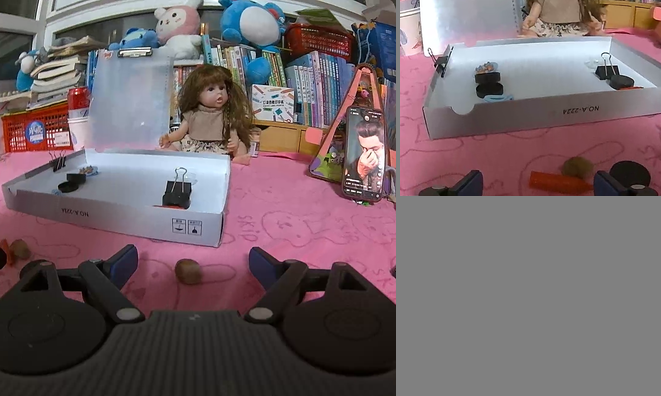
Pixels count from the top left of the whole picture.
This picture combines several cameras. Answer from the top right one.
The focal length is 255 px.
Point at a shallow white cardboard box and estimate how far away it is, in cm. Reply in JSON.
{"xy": [561, 111], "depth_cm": 24.4}
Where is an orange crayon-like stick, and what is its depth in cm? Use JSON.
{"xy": [559, 183], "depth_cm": 17.8}
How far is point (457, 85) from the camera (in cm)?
32.8
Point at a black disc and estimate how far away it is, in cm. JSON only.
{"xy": [629, 174], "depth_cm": 18.7}
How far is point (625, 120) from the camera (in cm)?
26.4
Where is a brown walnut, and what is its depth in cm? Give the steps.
Position in the image: (577, 167)
Edge pixels: (575, 177), (580, 156)
Size in the image = √((580 − 575)² + (177 − 156)²) = 22 px
Physical size ≈ 1.7 cm
Depth = focal length × physical size ÷ size in the image = 255 × 1.7 ÷ 22 = 19.7 cm
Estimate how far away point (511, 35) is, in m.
0.538
